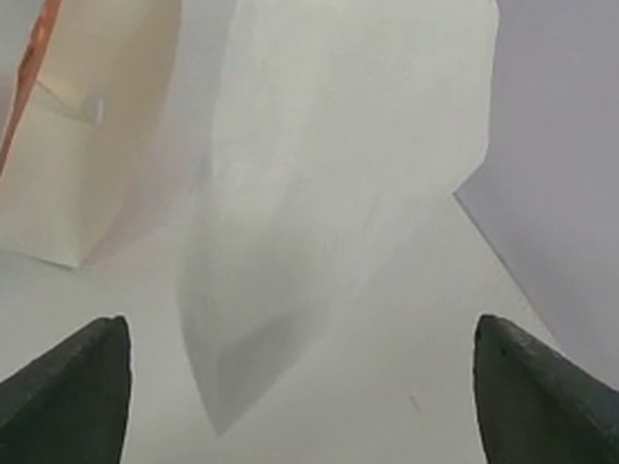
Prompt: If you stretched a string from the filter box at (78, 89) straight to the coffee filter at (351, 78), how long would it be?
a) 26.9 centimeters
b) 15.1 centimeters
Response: a) 26.9 centimeters

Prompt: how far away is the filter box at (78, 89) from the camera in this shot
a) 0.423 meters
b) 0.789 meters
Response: a) 0.423 meters

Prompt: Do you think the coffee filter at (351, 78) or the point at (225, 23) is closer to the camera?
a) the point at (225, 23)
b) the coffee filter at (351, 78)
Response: b) the coffee filter at (351, 78)

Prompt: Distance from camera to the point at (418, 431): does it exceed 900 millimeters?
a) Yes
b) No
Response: b) No

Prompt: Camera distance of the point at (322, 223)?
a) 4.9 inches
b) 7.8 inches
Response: b) 7.8 inches

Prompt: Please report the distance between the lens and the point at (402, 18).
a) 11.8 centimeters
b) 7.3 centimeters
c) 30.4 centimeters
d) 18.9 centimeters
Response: d) 18.9 centimeters

